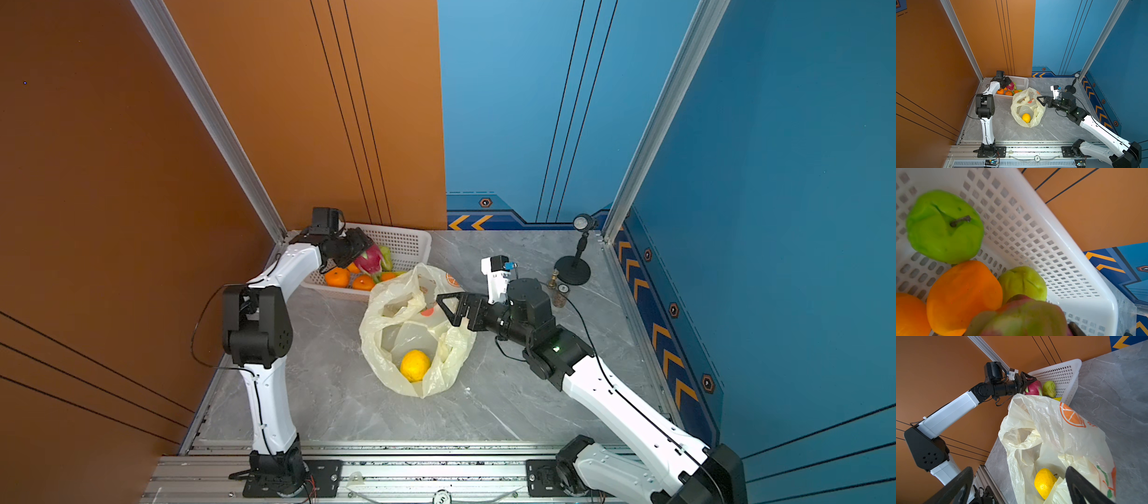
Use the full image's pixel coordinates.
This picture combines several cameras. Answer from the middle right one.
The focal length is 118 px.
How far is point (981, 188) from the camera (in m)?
0.118
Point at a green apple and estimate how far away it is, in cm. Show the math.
Position in the image: (944, 226)
Opposite edges: (929, 258), (961, 198)
Size in the image = √((961 − 929)² + (258 − 198)²) = 68 px
Real size ≈ 6.2 cm
Distance from the camera = focal length × real size ÷ size in the image = 118 × 6.2 ÷ 68 = 10.8 cm
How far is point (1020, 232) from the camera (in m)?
0.148
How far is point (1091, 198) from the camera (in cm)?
21.1
